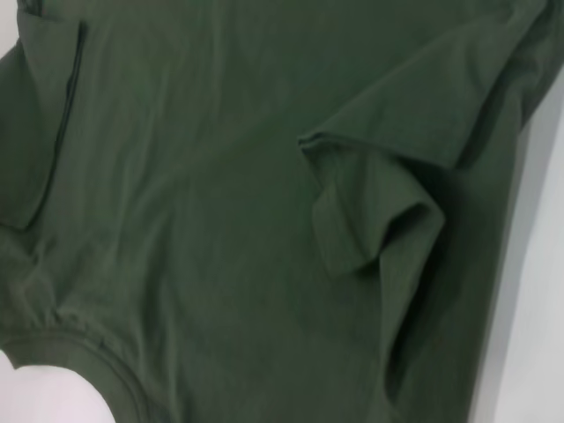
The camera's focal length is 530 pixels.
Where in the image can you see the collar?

(x=96, y=361)

